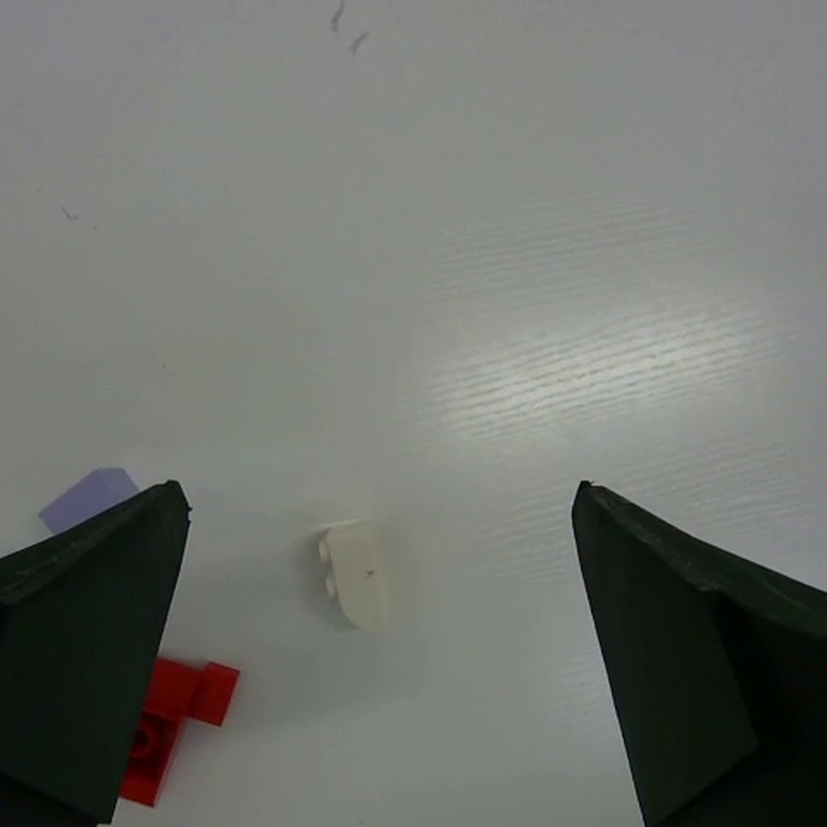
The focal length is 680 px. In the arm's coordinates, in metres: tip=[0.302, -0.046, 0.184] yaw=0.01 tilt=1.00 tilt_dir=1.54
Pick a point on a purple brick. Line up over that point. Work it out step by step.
Purple brick: pixel (104, 486)
Spot straight below the gripper: (374, 500)
Offset right in the image ≈ -0.127 m
Offset up in the image ≈ 0.008 m
Image right, in the arm's axes = (cos(yaw), sin(yaw)) = (cos(0.01), sin(0.01)) = (1.000, 0.010)
Image up, in the arm's axes = (-sin(yaw), cos(yaw)) = (-0.010, 1.000)
Move = offset right · image right + offset up · image up = -0.127 · (1.000, 0.010) + 0.008 · (-0.010, 1.000) = (-0.127, 0.007) m
Goal = tip + move = (0.302, -0.046) + (-0.127, 0.007) = (0.175, -0.039) m
Distance to move = √((-0.127)² + 0.007²) = 0.127 m
Lined up already (within 0.02 m)? 0.127 ≥ 0.02, so no
